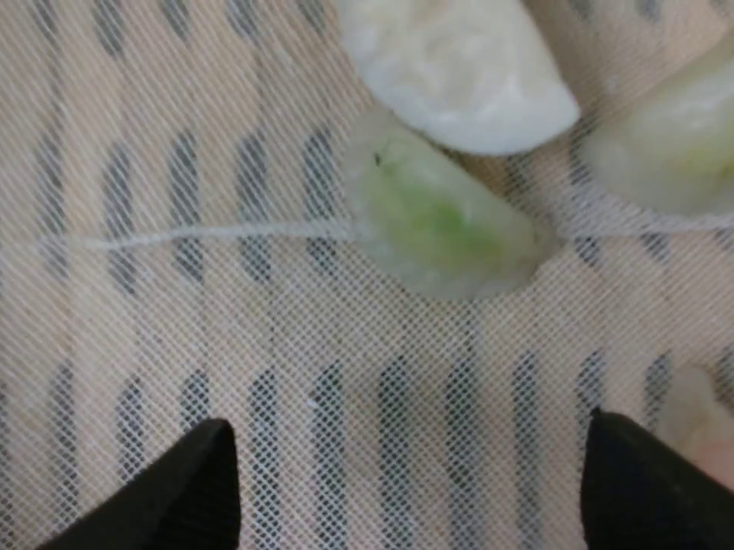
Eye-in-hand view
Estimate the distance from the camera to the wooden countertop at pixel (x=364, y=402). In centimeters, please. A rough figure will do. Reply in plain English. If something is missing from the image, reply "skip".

skip

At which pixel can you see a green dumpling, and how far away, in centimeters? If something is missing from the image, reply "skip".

(x=440, y=221), 12 centimetres

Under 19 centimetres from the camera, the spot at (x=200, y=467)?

yep

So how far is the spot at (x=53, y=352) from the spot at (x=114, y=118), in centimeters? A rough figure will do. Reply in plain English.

4 centimetres or so.

